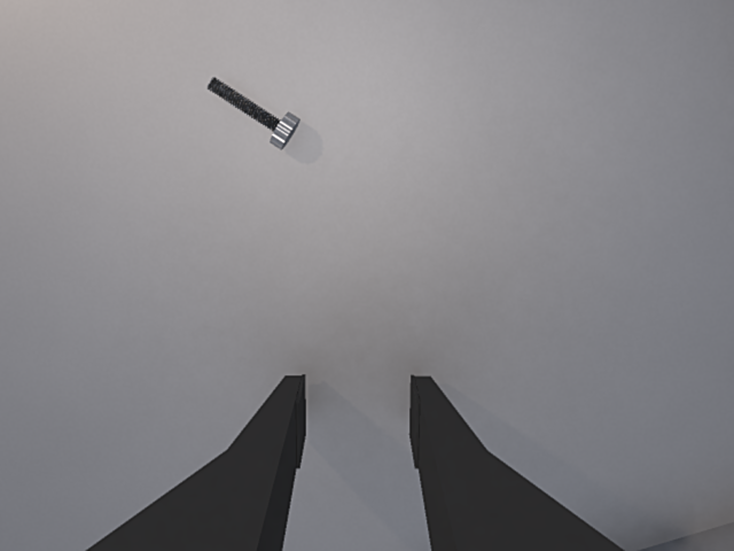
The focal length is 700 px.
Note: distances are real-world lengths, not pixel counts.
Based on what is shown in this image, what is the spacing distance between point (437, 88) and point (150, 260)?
0.069 meters

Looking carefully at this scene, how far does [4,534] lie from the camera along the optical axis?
160 millimetres

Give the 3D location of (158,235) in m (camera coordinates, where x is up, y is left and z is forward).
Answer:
(0.008, 0.044, 0.147)

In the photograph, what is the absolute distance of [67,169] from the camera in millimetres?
144

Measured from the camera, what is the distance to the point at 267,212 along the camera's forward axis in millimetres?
145

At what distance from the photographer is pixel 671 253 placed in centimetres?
14.5

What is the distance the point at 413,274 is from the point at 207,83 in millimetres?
57

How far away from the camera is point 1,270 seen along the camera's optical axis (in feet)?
0.488

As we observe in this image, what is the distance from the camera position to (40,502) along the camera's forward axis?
6.24 inches

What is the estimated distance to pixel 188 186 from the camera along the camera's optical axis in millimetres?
145

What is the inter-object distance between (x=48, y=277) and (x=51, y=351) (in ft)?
0.054

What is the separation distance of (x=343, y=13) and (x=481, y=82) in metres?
0.030

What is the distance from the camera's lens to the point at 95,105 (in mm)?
142

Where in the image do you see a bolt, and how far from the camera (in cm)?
[258, 113], 13.7 cm

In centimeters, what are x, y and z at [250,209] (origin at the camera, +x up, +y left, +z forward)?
(1.4, 2.4, 14.5)
